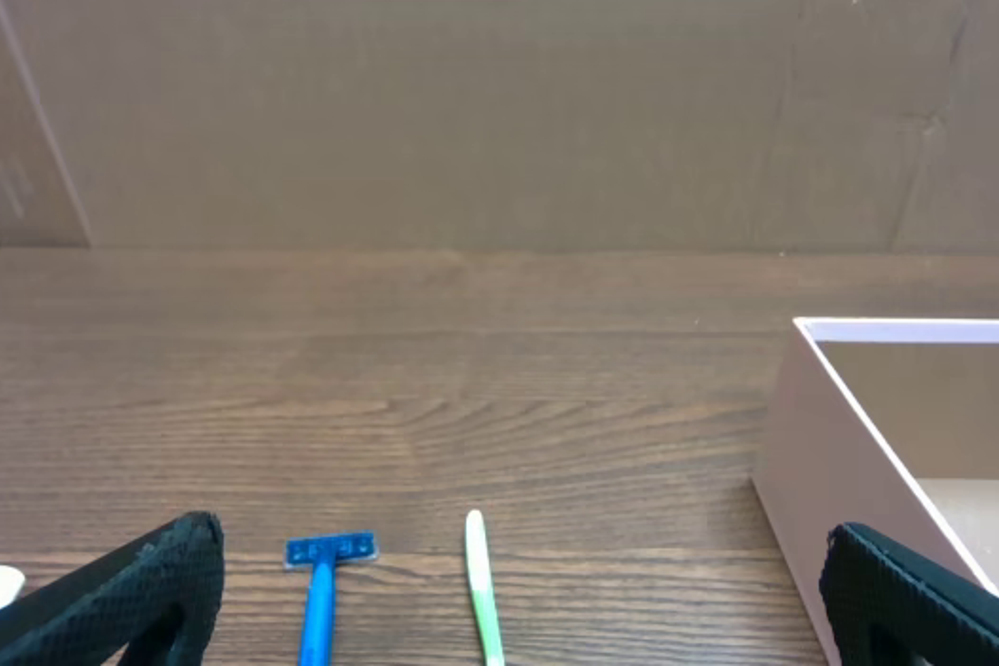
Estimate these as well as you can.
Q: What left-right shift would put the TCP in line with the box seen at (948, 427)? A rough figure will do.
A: right: 23 cm
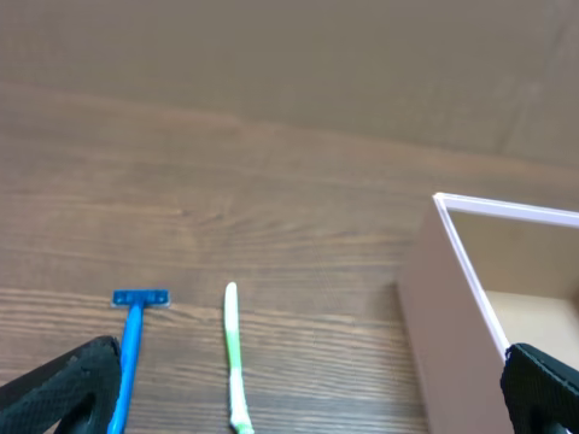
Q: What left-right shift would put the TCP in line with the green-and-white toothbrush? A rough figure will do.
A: left: 6 cm
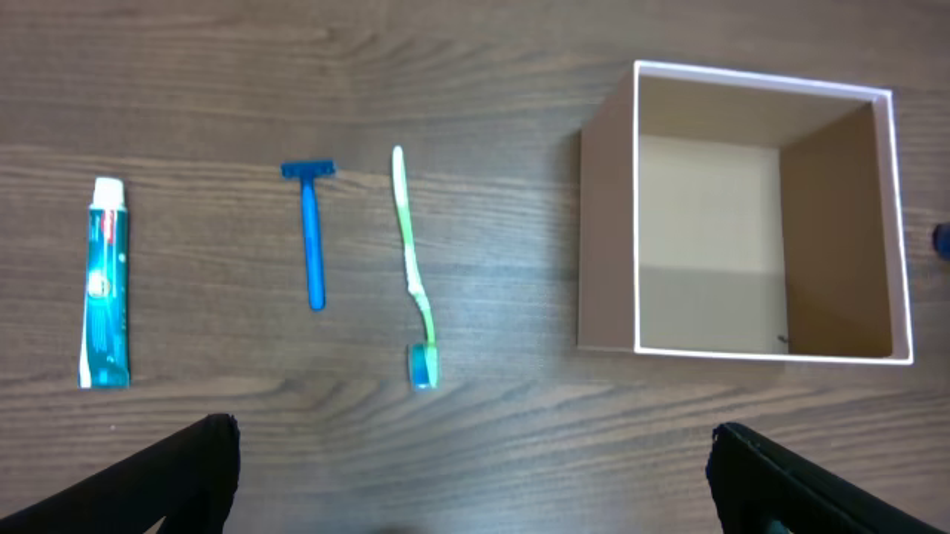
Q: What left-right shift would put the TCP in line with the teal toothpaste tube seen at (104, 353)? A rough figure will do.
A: left: 26 cm
